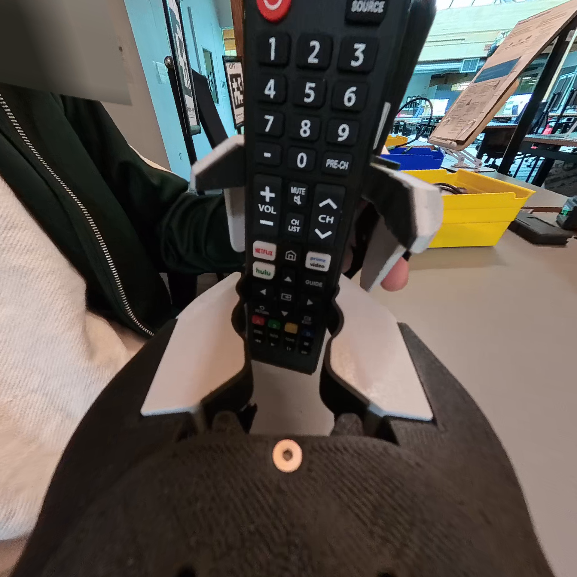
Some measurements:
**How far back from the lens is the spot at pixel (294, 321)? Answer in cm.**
12.3 cm.

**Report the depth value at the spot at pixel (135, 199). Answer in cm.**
32.3 cm.

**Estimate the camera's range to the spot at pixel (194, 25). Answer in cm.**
379.8 cm.

